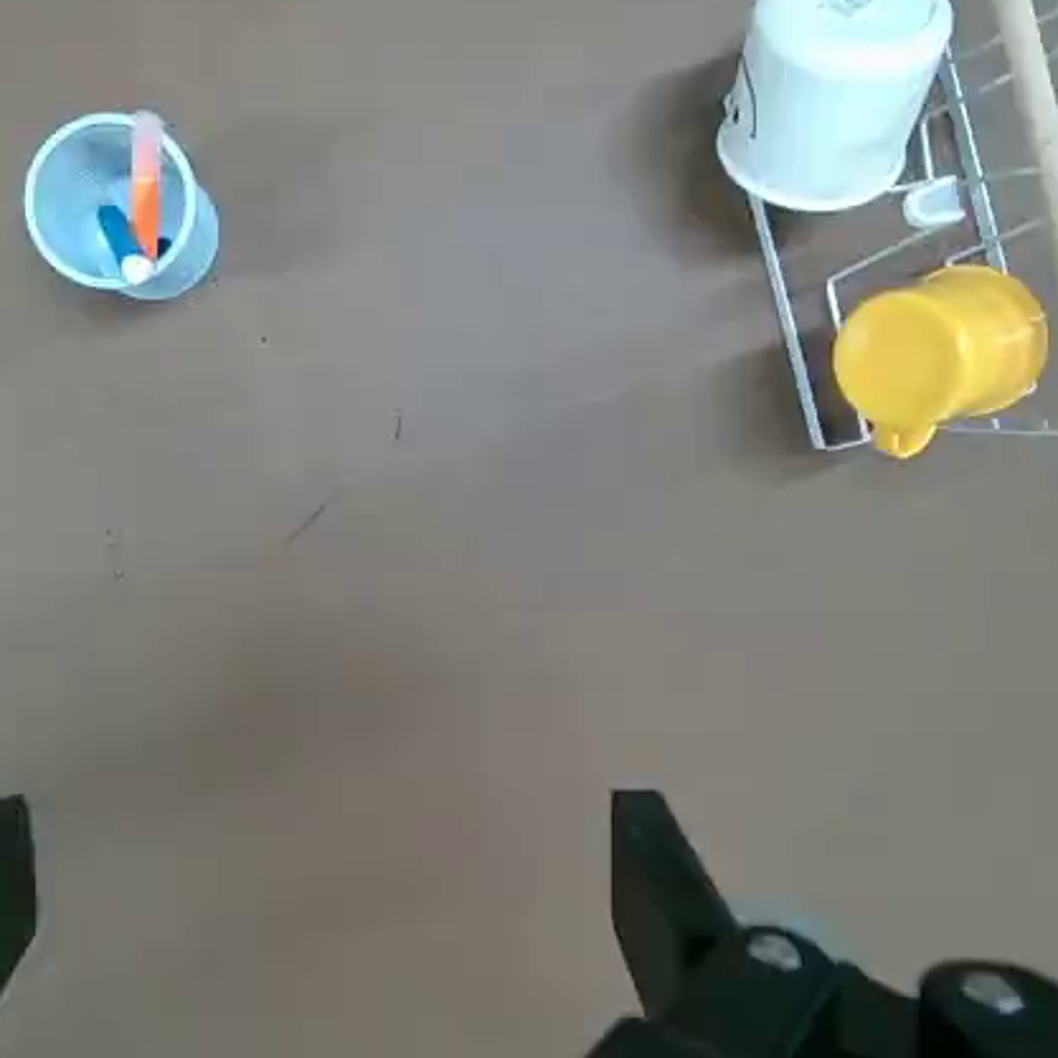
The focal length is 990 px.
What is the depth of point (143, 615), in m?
0.622
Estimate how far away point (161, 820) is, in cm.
63.1
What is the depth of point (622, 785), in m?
0.619
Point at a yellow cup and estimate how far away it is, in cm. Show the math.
Location: (952, 346)
Edge pixels: (909, 287), (975, 415)
Apparent span = sqrt((975 - 909)**2 + (415 - 287)**2) = 144 px
True span ~ 6.8 cm
Distance from the camera = focal length * true span / apparent span = 990 * 6.8 / 144 = 46.8 cm
